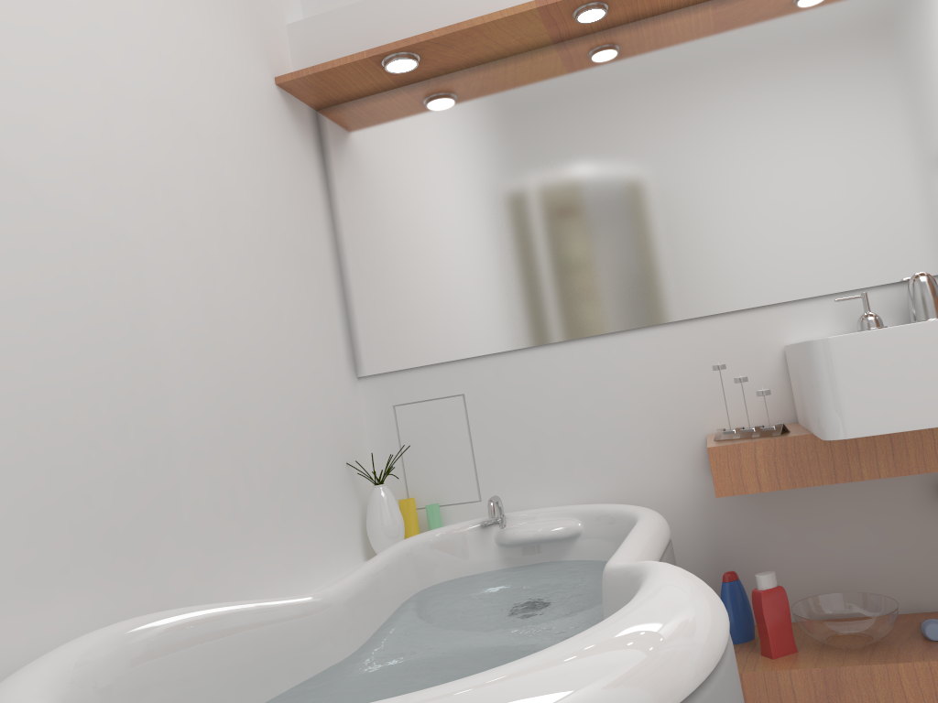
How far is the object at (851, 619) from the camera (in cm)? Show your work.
Edges: (791, 611), (897, 611)
Actual size ≈ 26.5 cm
Size in the image = 897 - 791 = 106 px
Focal length ≈ 810 px
Depth = focal length · actual size / size in the image = 810 · 26.5 / 106 = 202.5 cm
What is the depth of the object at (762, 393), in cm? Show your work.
Edges: (722, 363), (722, 441)
Actual size ≈ 19.7 cm
Size in the image = 441 - 363 = 78 px
Depth = focal length · actual size / size in the image = 810 · 19.7 / 78 = 204.6 cm
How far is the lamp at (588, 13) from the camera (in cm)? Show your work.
Edges: (574, 17), (607, 6)
Actual size ≈ 9.7 cm
Size in the image = √((607 - 574)² + (17 - 6)²) = 35 px
Depth = focal length · actual size / size in the image = 810 · 9.7 / 35 = 224.5 cm
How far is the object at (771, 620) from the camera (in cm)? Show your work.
Edges: (764, 572), (779, 657)
Actual size ≈ 21.6 cm
Size in the image = √((779 - 764)² + (657 - 572)²) = 86 px
Depth = focal length · actual size / size in the image = 810 · 21.6 / 86 = 203.4 cm
